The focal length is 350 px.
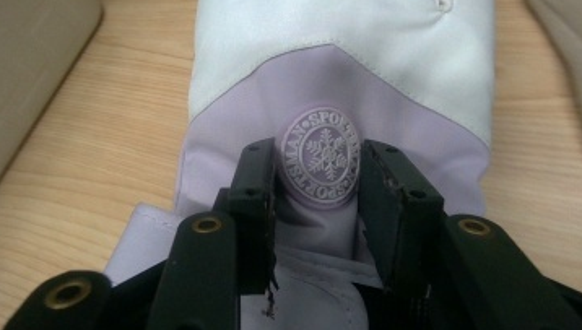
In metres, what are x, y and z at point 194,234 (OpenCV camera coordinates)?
(-0.018, 0.013, 0.067)

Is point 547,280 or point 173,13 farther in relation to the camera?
point 173,13

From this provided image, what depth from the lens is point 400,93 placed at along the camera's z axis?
0.096 meters

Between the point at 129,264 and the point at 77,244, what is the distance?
101mm

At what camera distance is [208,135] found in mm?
110

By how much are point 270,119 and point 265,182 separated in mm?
28

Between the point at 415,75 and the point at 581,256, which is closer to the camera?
the point at 415,75

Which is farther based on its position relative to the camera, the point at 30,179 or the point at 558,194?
the point at 30,179

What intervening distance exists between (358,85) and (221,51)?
4.1 centimetres

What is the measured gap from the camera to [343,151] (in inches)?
3.86

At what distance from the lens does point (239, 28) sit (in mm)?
100

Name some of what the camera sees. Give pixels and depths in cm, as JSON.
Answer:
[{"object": "round snowflake badge", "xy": [322, 155], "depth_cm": 9.8}]

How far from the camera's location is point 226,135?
109 mm

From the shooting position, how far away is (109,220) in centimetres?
18.7

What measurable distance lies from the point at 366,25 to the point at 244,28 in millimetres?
34

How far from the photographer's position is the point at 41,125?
0.227 m

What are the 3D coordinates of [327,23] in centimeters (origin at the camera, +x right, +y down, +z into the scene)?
(1.0, -3.8, 9.3)

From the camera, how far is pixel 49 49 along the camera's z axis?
22.2 centimetres
